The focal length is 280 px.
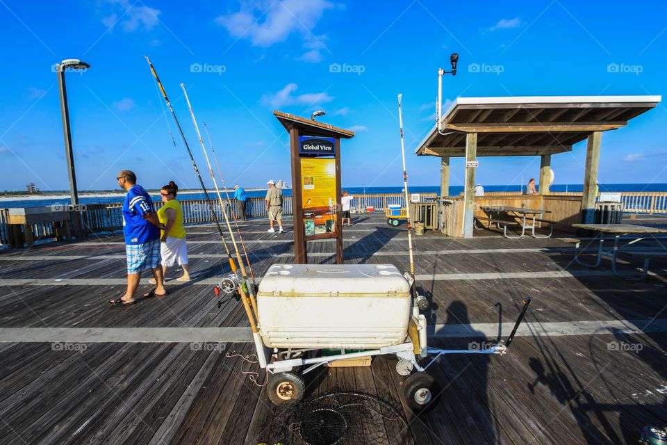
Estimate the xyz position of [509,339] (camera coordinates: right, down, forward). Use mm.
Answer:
(1703, 1132, 2695)

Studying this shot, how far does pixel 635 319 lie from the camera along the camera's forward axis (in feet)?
12.5

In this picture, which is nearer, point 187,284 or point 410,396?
point 410,396

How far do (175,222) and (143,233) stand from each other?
768 millimetres

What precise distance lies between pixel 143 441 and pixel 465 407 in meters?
2.52

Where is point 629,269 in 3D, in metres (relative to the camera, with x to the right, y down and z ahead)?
(6.44, 1.02, 6.06)

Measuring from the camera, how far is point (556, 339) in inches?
132

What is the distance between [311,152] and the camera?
16.9 feet

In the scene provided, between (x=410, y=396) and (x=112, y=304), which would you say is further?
(x=112, y=304)

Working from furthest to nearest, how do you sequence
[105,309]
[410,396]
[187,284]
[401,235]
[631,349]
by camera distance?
[401,235], [187,284], [105,309], [631,349], [410,396]

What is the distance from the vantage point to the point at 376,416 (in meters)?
2.26

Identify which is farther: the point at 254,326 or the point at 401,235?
the point at 401,235

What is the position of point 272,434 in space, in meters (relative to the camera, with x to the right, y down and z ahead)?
(-0.46, 1.60, 2.10)

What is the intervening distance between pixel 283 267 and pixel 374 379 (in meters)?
1.41

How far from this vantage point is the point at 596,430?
6.85ft

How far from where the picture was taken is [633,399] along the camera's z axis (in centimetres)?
237

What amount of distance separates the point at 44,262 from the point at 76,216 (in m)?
4.76

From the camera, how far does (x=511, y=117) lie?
30.5ft

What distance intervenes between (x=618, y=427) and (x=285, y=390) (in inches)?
101

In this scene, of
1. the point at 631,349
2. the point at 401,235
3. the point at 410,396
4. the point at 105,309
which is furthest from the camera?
the point at 401,235

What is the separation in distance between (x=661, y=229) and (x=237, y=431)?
7469 millimetres

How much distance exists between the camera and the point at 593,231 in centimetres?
1011

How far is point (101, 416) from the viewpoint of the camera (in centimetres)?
230
